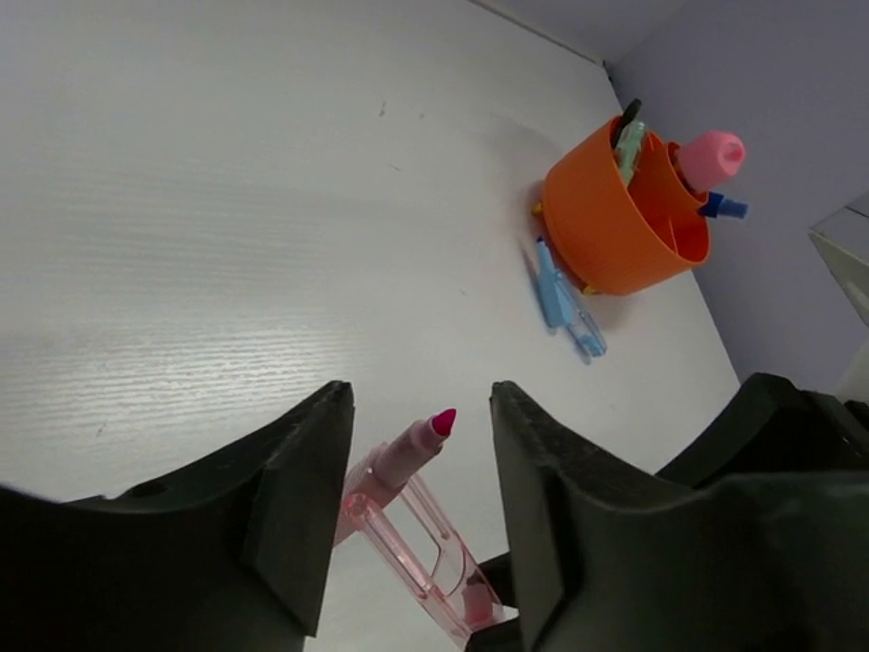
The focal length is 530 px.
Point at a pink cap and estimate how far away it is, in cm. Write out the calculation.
Location: (710, 159)
Edges: (699, 136), (724, 181)
Size in the image = √((724 − 699)² + (181 − 136)²) = 51 px
Real size ≈ 4.1 cm
Distance = focal length × real size / size in the image = 530 × 4.1 / 51 = 42.6 cm
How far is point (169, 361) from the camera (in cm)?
24.5
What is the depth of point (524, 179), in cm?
50.4
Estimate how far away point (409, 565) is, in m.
0.156
